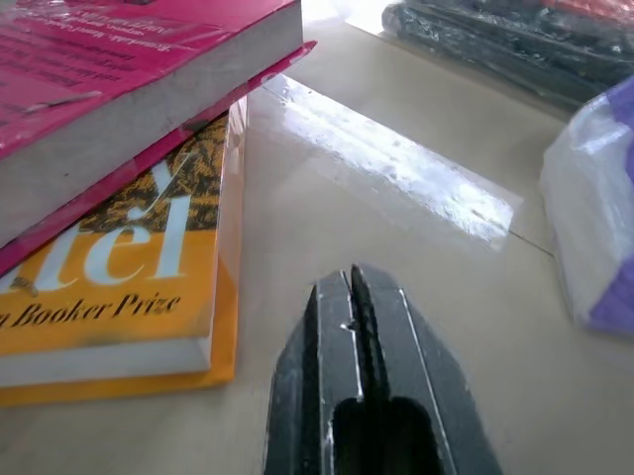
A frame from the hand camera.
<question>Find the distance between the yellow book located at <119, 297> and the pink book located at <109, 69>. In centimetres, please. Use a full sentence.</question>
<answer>Measured in 3D, the distance from the yellow book located at <119, 297> to the pink book located at <109, 69> is 8.5 cm.</answer>
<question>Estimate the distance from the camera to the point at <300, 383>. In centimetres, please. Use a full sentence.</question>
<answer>The photo places the point at <300, 383> at a depth of 6.4 cm.</answer>
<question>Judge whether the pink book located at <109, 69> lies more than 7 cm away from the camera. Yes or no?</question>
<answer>yes</answer>
